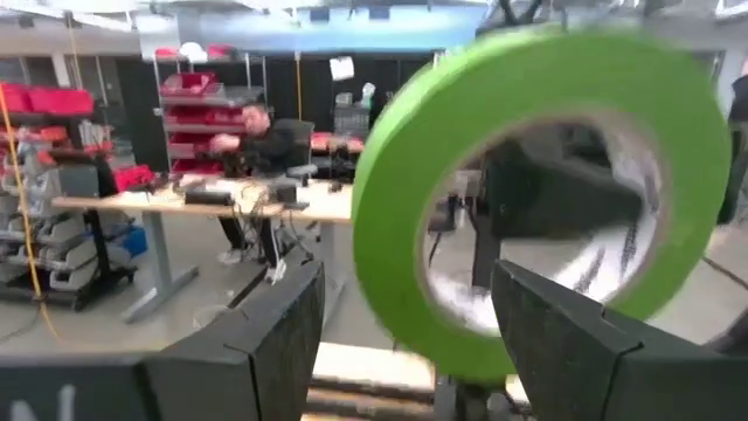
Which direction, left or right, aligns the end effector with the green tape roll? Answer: Right
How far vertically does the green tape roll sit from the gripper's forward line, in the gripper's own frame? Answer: Up 2.2 in
